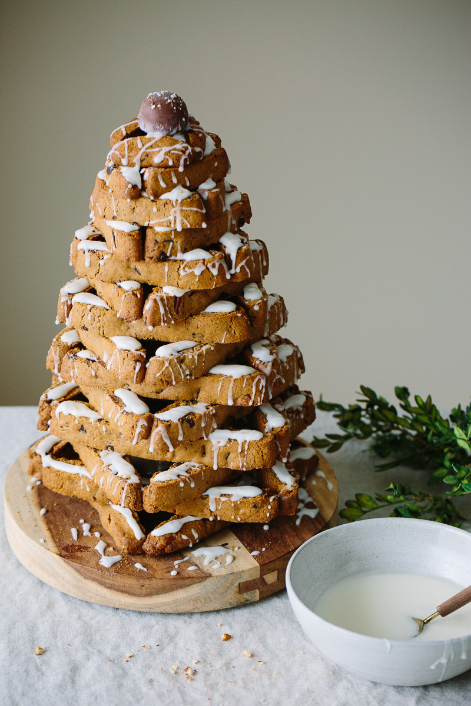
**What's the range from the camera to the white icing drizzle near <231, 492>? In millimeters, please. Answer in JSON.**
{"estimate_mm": 765}

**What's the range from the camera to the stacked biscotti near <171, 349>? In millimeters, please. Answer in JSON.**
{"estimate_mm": 739}

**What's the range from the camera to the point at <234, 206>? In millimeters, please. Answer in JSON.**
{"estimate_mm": 772}

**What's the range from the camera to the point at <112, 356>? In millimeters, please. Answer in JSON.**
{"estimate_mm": 746}

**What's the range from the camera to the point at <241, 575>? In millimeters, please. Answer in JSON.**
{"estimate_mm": 731}

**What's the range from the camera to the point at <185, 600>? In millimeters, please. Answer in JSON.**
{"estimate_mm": 724}

